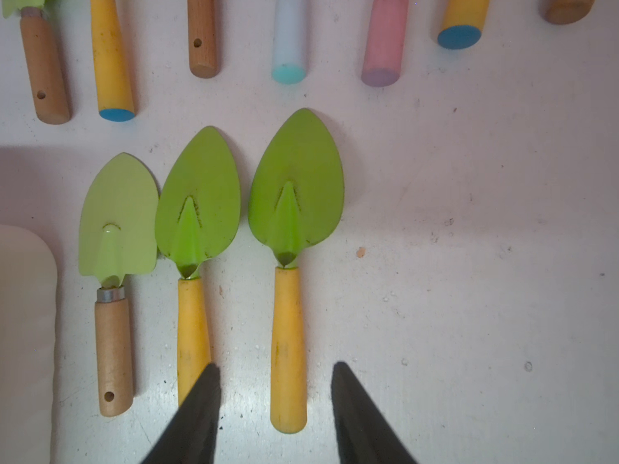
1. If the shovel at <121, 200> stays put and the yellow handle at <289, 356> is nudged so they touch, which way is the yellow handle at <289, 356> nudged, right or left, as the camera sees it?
Left
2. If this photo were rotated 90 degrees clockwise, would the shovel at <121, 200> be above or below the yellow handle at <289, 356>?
Above
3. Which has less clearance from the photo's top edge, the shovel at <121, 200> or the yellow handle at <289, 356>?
The shovel
